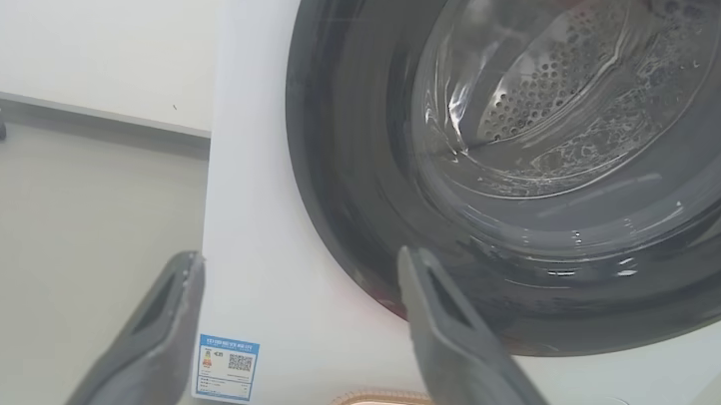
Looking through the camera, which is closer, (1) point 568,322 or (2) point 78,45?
(1) point 568,322

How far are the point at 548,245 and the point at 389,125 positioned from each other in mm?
190

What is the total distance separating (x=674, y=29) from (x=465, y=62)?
0.16 meters

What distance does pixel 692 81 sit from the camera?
0.41 metres

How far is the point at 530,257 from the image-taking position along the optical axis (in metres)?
0.45

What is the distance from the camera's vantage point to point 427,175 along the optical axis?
423mm

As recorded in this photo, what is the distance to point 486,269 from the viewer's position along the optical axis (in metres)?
0.44

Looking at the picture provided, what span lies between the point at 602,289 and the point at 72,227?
2.674ft

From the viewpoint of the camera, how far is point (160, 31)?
95.1 cm

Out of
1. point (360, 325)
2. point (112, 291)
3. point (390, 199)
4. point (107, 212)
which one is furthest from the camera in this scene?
point (107, 212)

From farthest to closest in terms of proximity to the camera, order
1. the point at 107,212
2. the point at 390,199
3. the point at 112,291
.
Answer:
the point at 107,212 > the point at 112,291 > the point at 390,199

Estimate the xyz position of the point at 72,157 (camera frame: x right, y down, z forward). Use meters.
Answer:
(-0.626, -0.100, 1.017)

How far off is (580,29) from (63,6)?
941mm

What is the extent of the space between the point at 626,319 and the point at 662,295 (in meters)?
0.04

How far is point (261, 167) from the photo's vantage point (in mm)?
413

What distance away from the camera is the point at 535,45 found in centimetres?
40.4

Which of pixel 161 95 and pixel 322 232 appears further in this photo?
pixel 161 95

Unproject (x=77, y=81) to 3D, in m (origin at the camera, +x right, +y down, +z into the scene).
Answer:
(-0.603, -0.261, 1.005)

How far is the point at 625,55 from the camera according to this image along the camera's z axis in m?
0.41

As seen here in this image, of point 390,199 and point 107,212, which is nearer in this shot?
point 390,199

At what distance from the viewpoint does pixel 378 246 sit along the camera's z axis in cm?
42.0

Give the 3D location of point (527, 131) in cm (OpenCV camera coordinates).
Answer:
(14.4, -6.0, 44.0)

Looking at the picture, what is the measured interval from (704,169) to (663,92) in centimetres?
7.0
